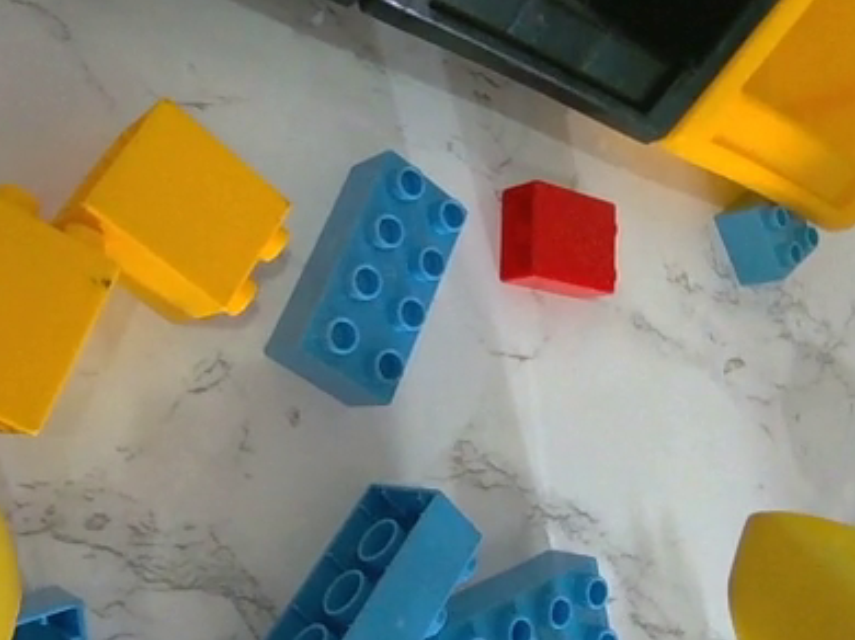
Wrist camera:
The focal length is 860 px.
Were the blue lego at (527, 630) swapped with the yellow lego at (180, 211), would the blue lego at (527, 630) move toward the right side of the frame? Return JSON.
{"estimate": "no"}
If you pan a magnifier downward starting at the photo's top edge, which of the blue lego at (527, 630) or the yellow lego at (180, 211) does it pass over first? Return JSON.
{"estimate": "the yellow lego"}
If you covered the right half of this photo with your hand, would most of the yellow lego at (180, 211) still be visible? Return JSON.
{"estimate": "yes"}
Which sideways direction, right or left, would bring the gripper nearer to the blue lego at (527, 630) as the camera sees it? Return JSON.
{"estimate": "right"}
